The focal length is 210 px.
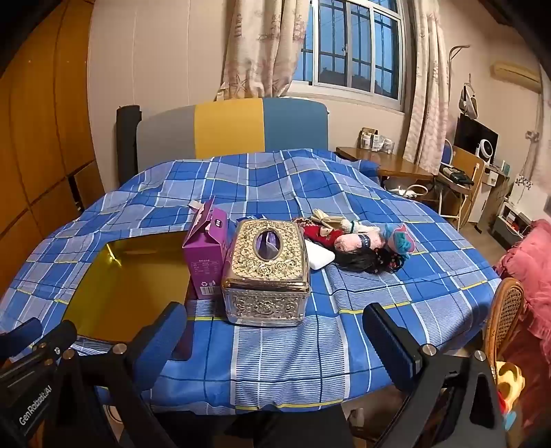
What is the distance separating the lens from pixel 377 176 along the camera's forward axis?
1006 millimetres

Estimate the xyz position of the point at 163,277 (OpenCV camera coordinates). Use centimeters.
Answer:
(-23.5, 7.7, 40.0)

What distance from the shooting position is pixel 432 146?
4.037 ft

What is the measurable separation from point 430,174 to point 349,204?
0.95 meters

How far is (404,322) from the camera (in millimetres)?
315

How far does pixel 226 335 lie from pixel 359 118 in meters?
1.65

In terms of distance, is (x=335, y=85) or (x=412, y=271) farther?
(x=335, y=85)

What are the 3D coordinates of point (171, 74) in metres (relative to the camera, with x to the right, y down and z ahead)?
(-0.656, -1.070, 0.920)

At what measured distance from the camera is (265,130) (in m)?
1.04

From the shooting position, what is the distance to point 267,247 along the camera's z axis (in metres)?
0.33

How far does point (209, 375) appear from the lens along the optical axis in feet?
0.80

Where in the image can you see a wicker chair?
(506, 317)

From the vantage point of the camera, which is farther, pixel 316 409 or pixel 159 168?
pixel 159 168

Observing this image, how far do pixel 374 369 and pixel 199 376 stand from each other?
0.847 ft

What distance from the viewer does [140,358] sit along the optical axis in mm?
61

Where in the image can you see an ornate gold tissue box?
(267, 272)

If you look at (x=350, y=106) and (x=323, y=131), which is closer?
(x=323, y=131)

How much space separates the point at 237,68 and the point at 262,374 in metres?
1.40

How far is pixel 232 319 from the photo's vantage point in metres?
0.31
